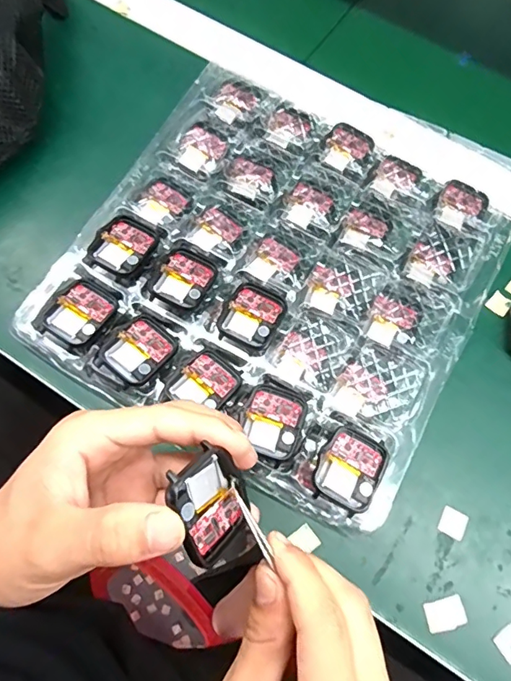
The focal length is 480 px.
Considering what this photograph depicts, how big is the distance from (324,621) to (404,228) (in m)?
0.262

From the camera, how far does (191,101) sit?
37.3 cm

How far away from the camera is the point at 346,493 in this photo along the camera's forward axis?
281mm

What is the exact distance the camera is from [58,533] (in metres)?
0.195

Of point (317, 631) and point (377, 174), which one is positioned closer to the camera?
point (317, 631)

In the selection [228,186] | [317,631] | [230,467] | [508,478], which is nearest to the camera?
[317,631]

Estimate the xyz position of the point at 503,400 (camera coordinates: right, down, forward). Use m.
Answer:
(0.171, 0.041, 0.325)

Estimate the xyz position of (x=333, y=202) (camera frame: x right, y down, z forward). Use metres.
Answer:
(0.059, -0.105, 0.357)

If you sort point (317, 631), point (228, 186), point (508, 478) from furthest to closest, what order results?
point (228, 186) > point (508, 478) > point (317, 631)

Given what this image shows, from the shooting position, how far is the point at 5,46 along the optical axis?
1.109 ft

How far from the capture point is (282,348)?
32.3 cm

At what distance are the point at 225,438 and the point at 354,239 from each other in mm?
195

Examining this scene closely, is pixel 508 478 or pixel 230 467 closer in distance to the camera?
pixel 230 467

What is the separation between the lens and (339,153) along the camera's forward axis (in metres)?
0.372

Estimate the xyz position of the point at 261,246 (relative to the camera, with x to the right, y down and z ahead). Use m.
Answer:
(0.004, -0.069, 0.347)

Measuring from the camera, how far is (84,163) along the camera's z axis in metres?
0.394

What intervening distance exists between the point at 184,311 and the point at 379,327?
0.436 ft

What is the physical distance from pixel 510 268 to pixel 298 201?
0.551 feet

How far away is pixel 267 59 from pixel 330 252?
0.642ft

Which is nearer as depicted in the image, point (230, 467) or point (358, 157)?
point (230, 467)

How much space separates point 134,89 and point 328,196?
0.196 m

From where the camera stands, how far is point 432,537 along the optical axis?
0.301 m

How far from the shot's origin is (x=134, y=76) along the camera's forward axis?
0.407 metres
